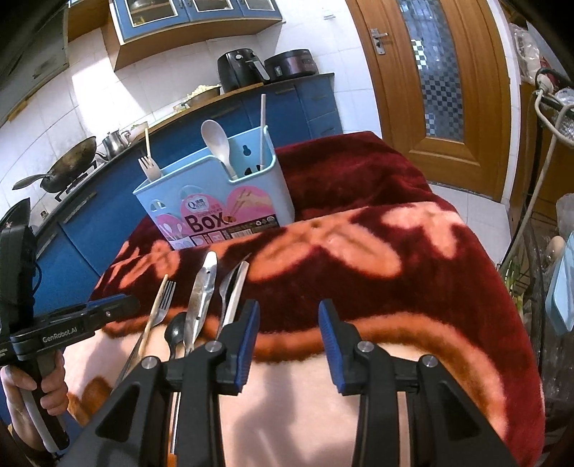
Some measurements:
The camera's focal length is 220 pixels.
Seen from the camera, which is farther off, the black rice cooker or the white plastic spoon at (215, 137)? the black rice cooker
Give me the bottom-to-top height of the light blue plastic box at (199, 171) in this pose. 0.101 m
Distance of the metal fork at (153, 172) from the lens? 0.260 m
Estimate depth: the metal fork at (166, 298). 0.213 m
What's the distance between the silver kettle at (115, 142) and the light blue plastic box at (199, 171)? 1.003 m
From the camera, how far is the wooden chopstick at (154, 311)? 0.201 m
